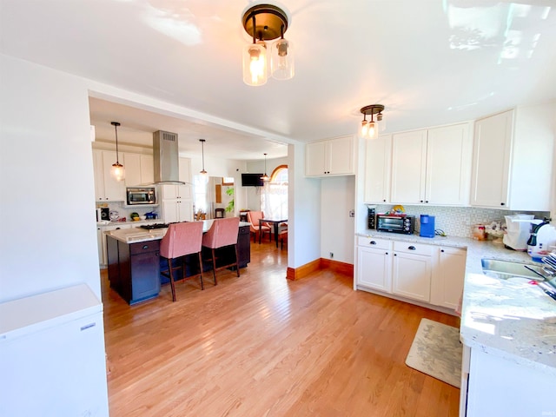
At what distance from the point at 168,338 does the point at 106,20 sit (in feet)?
8.56

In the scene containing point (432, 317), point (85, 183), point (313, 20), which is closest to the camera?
point (313, 20)

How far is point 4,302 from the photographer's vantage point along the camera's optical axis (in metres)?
1.42

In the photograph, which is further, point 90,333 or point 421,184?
point 421,184

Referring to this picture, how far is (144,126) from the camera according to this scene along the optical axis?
136 inches

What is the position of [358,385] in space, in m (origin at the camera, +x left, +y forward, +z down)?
(-0.63, 1.80, 1.40)

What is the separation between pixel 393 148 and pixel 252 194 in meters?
5.14

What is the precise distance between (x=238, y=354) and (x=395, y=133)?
335 centimetres

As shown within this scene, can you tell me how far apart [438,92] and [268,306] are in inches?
116

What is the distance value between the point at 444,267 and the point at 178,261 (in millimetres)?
3785

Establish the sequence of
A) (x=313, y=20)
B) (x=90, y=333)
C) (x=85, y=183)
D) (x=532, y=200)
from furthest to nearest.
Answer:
(x=532, y=200)
(x=85, y=183)
(x=90, y=333)
(x=313, y=20)

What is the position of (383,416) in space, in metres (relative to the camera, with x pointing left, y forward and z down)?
(-0.72, 1.54, 1.41)

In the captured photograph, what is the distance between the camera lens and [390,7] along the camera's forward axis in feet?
3.47

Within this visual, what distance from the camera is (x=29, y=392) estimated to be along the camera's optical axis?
1188 millimetres

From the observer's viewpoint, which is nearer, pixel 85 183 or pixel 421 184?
pixel 85 183

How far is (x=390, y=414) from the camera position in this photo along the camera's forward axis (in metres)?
1.56

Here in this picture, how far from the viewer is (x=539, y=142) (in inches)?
86.7

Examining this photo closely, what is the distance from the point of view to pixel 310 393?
5.63ft

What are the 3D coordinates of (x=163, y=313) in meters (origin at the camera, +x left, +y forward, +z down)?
(1.43, 2.84, 1.31)

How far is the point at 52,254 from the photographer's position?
5.27ft

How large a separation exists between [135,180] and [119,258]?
7.38ft

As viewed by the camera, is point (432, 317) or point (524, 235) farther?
point (432, 317)

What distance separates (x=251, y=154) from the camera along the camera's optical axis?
6.08m
